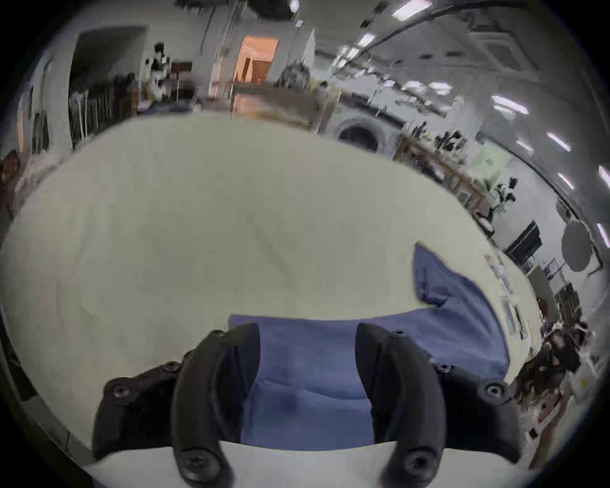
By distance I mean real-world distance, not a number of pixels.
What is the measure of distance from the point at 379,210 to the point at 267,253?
277 mm

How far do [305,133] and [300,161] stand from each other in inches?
10.73

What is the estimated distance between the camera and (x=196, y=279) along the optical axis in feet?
0.557

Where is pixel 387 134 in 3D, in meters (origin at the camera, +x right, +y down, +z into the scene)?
(0.666, -0.900, 1.203)

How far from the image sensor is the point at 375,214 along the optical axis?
0.357 metres

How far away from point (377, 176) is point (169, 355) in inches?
24.36

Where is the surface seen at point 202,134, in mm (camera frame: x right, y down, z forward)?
(-267, -286, 364)

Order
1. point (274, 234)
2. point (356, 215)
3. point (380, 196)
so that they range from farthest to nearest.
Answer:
point (380, 196) > point (356, 215) > point (274, 234)

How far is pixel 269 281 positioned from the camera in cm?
19.8

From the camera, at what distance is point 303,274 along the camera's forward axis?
0.713 feet

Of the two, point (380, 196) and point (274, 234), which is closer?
point (274, 234)

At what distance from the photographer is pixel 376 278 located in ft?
0.821

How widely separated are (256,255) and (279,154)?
0.294 metres

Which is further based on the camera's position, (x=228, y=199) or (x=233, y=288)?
(x=228, y=199)

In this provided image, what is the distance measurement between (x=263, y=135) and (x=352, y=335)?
53.1 cm

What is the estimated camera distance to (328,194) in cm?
34.6

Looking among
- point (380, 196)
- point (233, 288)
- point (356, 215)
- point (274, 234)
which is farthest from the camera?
point (380, 196)

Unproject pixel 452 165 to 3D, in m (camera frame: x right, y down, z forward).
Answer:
(1.432, -0.773, 1.272)

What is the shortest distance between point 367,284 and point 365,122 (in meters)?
1.424

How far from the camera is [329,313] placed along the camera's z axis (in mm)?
196

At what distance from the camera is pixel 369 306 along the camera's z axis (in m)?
0.217

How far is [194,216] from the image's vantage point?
0.216 metres

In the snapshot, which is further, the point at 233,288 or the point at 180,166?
the point at 180,166
